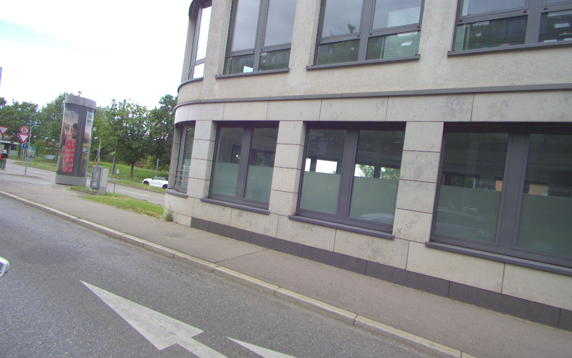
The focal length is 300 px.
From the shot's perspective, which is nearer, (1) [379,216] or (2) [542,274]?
(2) [542,274]

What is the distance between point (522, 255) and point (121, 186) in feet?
104

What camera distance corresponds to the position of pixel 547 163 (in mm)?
7067

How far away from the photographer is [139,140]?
43.9 m

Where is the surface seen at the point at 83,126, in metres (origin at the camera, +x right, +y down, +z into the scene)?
(-11.38, -2.84, 16.80)

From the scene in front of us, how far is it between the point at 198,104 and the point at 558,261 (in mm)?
7994

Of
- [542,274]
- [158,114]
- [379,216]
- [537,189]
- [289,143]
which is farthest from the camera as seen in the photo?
[158,114]

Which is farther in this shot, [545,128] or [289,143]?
[289,143]

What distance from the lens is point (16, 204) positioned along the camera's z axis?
8.66m

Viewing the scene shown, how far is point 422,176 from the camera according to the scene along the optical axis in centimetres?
507

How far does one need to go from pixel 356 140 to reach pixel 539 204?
3055mm

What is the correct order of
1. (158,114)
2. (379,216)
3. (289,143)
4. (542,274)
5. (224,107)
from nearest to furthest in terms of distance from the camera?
(542,274)
(379,216)
(289,143)
(224,107)
(158,114)

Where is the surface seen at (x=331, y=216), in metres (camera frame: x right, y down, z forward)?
(0.93, 0.74, 6.06)

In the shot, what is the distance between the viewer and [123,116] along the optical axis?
38.6 m

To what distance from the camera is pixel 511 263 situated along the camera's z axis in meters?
4.32

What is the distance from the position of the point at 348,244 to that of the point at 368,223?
538 mm

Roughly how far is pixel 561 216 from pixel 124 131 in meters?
43.3

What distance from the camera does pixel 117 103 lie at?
40.9 meters

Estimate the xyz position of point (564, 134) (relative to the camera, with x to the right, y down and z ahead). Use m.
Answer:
(4.07, -0.62, 4.33)

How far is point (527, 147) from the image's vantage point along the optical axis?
179 inches

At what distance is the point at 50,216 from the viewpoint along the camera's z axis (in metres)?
7.58

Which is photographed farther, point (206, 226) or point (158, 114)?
point (158, 114)

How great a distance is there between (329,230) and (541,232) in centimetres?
331
